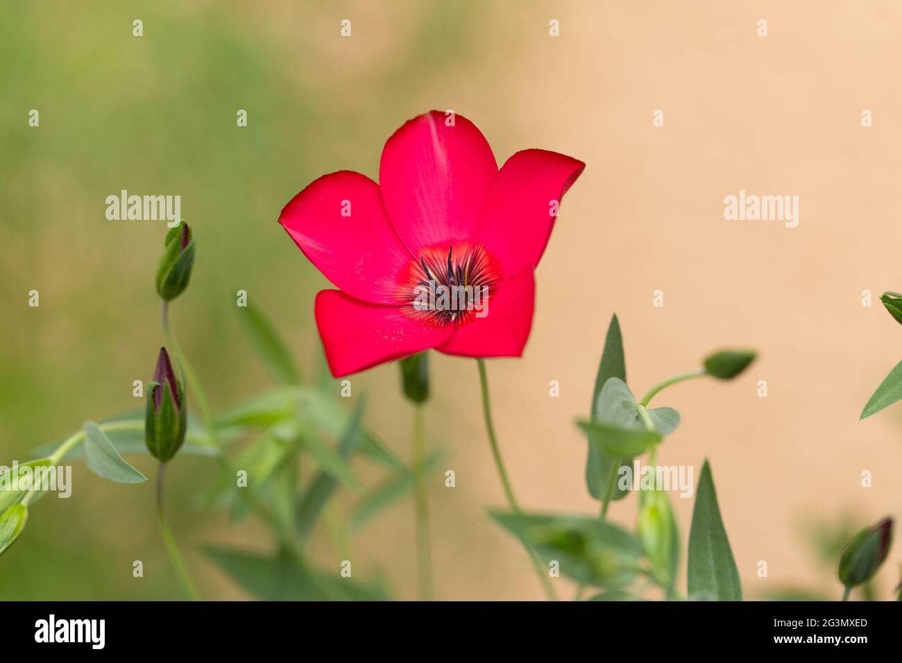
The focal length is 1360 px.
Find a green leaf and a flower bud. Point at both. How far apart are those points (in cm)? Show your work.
Green leaf: at (605, 374), depth ~ 15.0 cm
Flower bud: at (165, 411), depth ~ 15.0 cm
Gap in the image plane ~ 4.9 cm
Depth gap = 15.0 - 15.0 = 0.0 cm
Straight-line distance = sqrt(gap in the image plane**2 + depth gap**2) = sqrt(4.9**2 + 0.0**2) = 4.9 cm
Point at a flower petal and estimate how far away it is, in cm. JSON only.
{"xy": [435, 179], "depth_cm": 16.5}
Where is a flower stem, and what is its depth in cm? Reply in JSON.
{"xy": [505, 476], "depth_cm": 15.5}
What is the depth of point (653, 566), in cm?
13.0
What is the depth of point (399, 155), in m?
0.16
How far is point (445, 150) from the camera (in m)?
0.16
